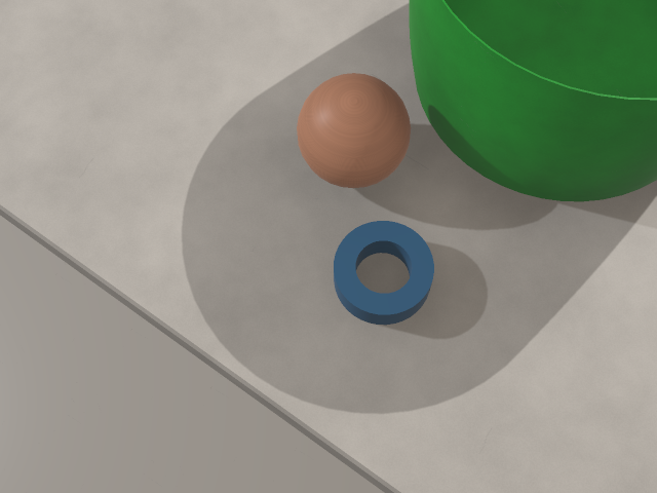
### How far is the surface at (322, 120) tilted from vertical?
54°

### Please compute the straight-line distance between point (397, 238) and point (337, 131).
71 mm

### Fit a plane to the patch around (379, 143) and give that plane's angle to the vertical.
41°

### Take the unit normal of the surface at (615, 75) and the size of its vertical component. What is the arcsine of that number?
90°

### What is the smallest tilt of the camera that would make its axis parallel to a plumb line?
22°

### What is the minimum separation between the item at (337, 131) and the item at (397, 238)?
21 mm

